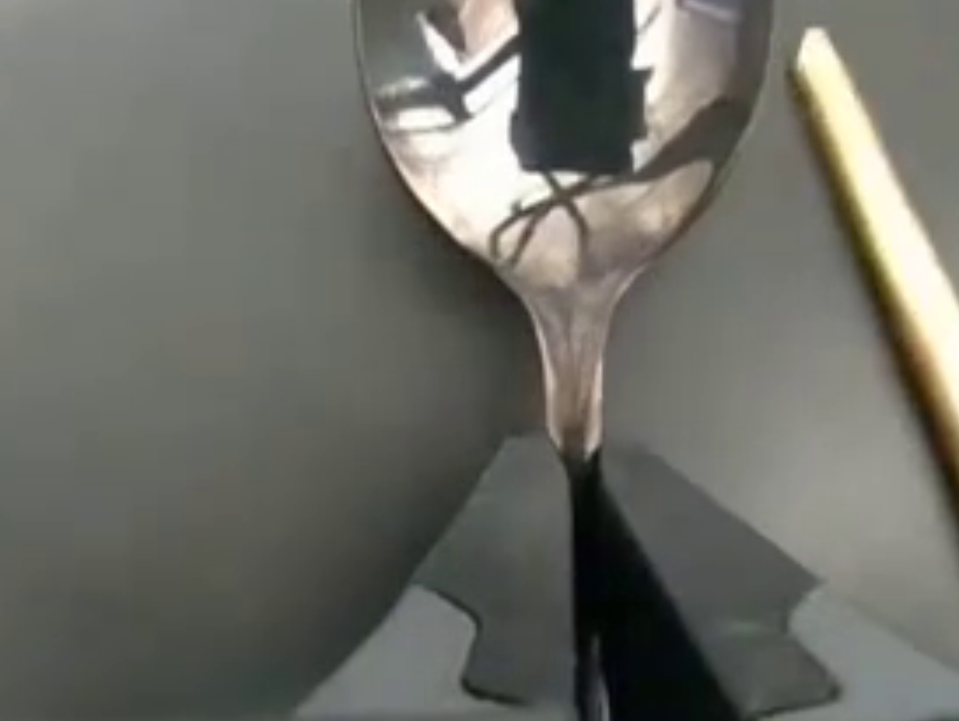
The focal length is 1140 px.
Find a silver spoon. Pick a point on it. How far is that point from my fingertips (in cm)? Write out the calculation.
Where the fingertips would meet: pixel (572, 522), depth ~ 10.9 cm
Silver spoon: pixel (561, 173), depth ~ 10.5 cm
Forward = object depth - fingertip depth = 10.5 - 10.9 = -0.4 cm
Right of the fingertips ~ -0.1 cm
Down from the fingertips ~ -3.3 cm
Distance = sqrt(forward**2 + right**2 + down**2) = sqrt((-0.4)**2 + (-0.1)**2 + (-3.3)**2) = 3.3 cm
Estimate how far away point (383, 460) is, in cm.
12.6
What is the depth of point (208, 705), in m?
0.121
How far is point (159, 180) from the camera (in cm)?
13.1
